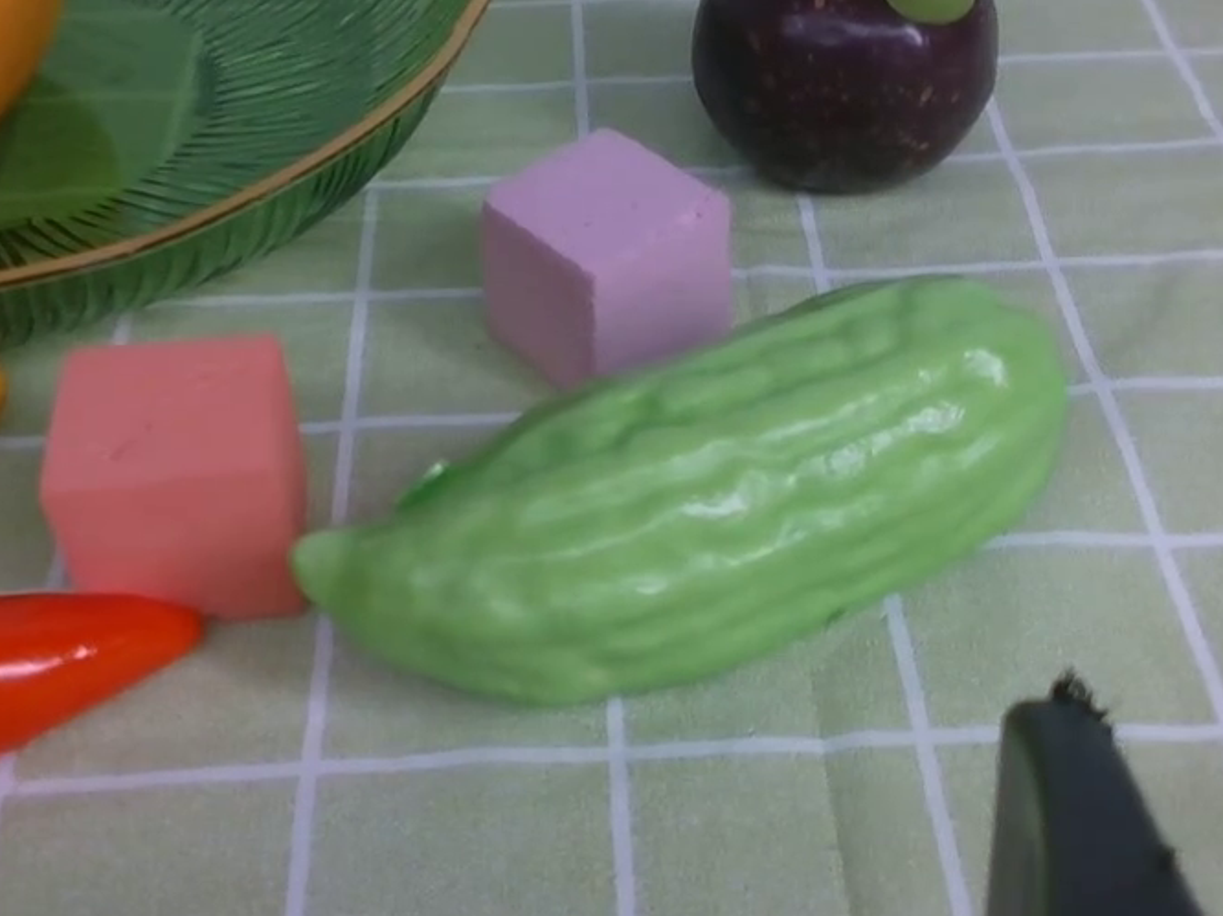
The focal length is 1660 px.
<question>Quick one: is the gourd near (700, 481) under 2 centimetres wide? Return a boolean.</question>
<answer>False</answer>
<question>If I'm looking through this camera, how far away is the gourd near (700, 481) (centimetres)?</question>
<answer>It's roughly 24.6 centimetres from the lens.</answer>
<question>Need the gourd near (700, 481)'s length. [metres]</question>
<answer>around 0.121 metres</answer>
